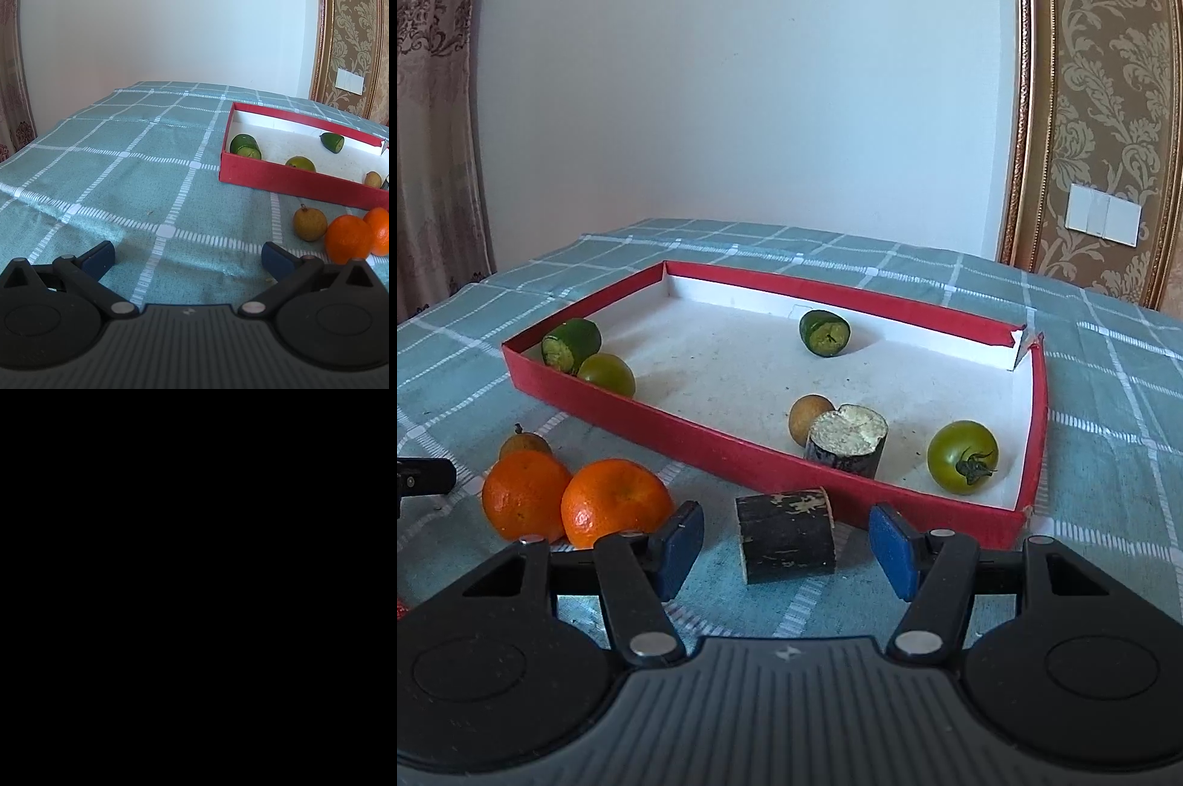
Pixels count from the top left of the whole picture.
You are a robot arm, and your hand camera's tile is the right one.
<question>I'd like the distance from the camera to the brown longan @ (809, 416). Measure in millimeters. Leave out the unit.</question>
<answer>214</answer>
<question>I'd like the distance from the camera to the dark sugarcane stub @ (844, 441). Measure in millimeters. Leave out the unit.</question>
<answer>188</answer>
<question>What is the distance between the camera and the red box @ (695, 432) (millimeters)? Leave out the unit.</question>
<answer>193</answer>
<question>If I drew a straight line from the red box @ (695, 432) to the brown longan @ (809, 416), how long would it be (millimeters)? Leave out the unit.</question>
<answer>55</answer>
